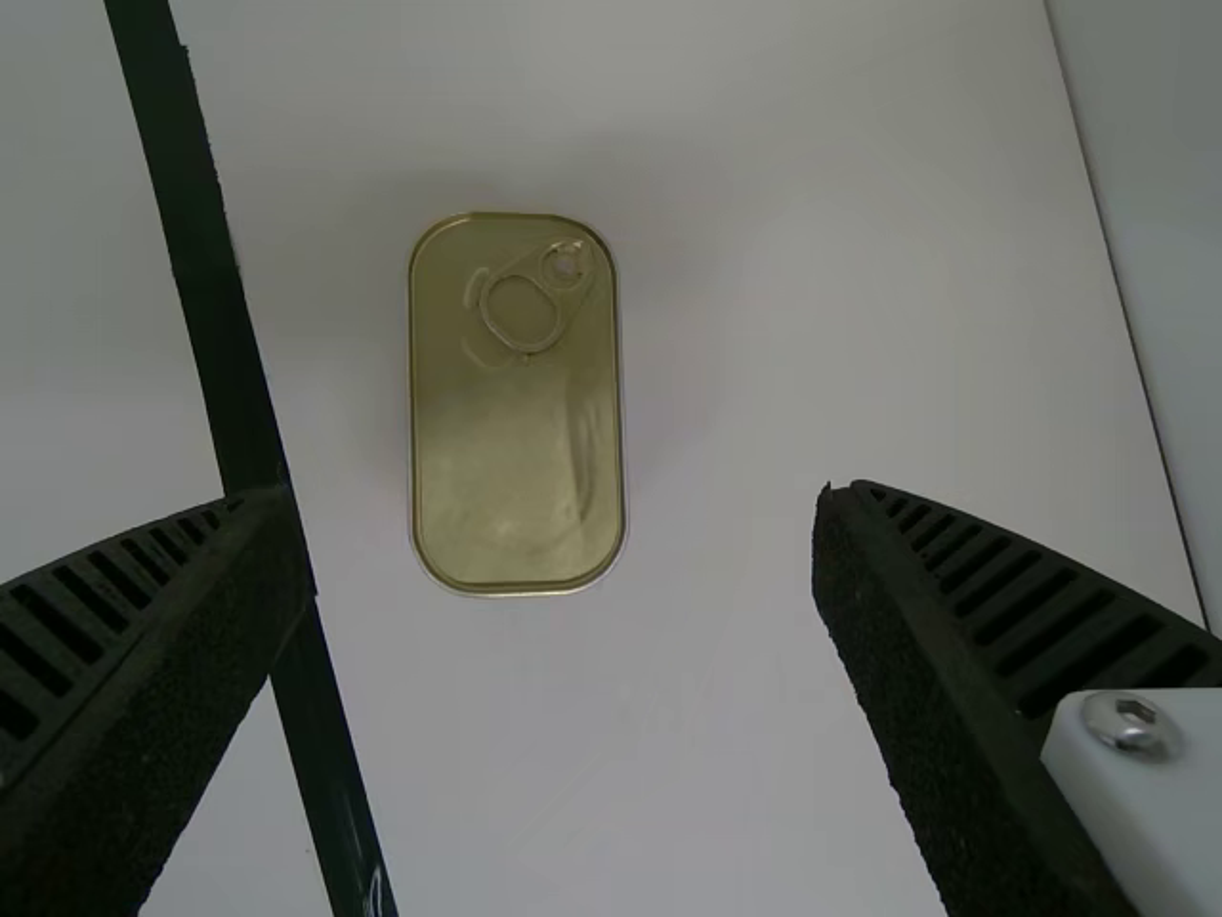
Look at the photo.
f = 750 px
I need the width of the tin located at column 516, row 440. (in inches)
Around 2.1 in.
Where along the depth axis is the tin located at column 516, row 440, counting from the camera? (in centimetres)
Around 19.8 cm.
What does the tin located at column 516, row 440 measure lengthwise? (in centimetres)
Around 10.0 cm.
